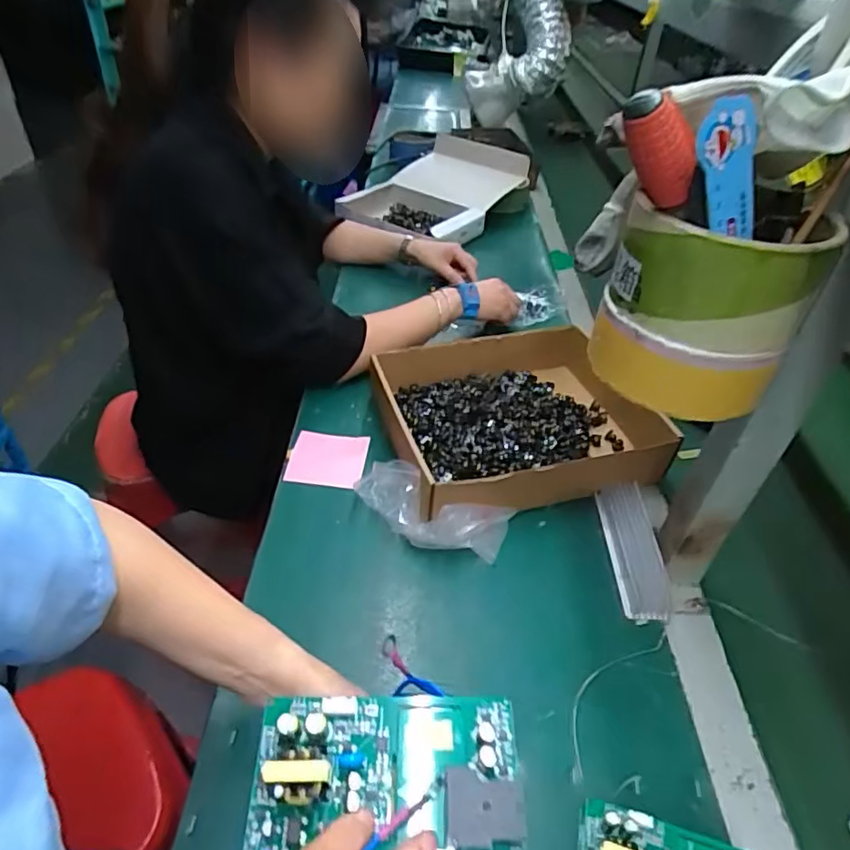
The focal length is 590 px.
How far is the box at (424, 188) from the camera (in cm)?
123.7
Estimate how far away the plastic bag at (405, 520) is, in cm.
60.8
